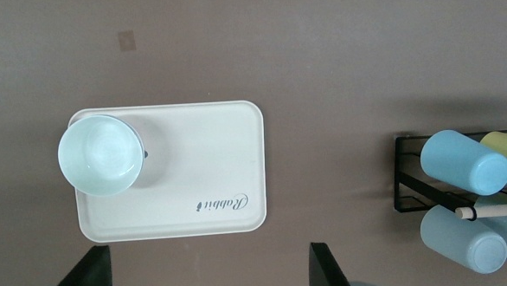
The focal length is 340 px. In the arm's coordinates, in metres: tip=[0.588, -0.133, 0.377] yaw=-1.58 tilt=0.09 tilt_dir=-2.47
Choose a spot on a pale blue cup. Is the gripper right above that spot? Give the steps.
Pale blue cup: pixel (453, 159)
Going straight down, the gripper lands at: (213, 124)
Offset right in the picture ~ 0.323 m
Offset up in the picture ~ -0.036 m
Picture right, in the arm's axes = (cos(yaw), sin(yaw)) = (cos(-1.58), sin(-1.58)) = (-0.009, -1.000)
Picture up, in the arm's axes = (-sin(yaw), cos(yaw)) = (1.000, -0.009)
Move = offset right * picture right + offset up * picture up = 0.323 * (-0.009, -1.000) + (-0.036) * (1.000, -0.009) = (-0.039, -0.323) m
New position = tip + move = (0.588, -0.133) + (-0.039, -0.323) = (0.549, -0.456) m
Length of the move = sqrt((-0.039)**2 + (-0.323)**2) = 0.325 m
Lined up (within 0.02 m)? 0.325 >= 0.02, so no
